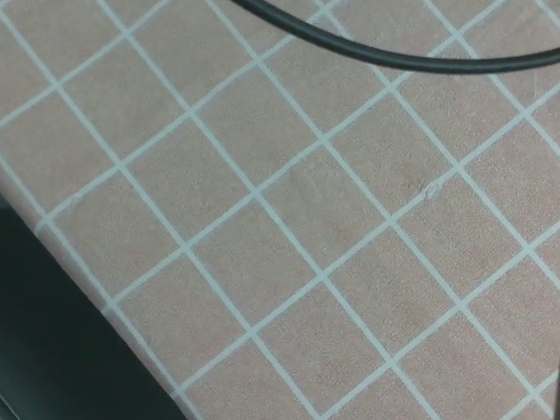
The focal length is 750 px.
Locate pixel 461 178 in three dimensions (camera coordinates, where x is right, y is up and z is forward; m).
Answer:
(0.083, 0.014, 0.337)

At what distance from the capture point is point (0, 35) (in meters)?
0.366

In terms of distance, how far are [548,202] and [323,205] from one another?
0.333 ft

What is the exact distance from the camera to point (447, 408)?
320 millimetres

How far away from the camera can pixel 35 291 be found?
2.324 ft

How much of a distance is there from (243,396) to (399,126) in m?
0.140

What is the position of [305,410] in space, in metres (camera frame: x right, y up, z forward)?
(0.011, -0.087, 0.325)

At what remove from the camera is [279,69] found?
1.158ft

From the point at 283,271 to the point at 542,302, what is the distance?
116mm

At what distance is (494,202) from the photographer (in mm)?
334

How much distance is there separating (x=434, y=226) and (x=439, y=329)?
4.6 cm

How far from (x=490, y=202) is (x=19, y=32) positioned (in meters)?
0.234

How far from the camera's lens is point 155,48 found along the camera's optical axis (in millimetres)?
359

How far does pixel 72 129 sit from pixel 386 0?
159 mm

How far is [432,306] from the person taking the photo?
32.8cm

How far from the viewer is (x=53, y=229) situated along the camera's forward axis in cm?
34.8

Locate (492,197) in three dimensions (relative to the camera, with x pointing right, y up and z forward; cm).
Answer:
(9.6, 0.6, 33.4)

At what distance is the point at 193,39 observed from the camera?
1.175ft
